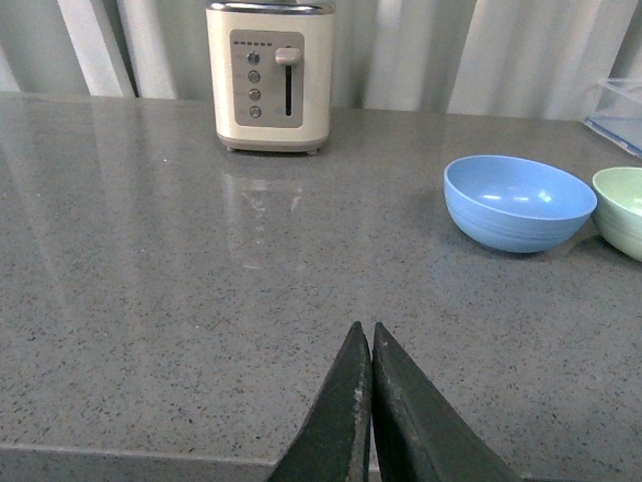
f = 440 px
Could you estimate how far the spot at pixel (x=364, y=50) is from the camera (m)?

0.765 m, roughly.

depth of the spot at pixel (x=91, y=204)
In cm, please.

About 46.3 cm.

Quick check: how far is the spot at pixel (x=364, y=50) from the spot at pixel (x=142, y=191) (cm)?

Approximately 47.7 cm.

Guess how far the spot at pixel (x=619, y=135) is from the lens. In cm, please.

69.7 cm from the camera.

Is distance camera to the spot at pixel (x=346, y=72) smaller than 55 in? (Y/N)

Y

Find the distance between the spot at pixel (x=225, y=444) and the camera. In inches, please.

It's 9.2 in away.

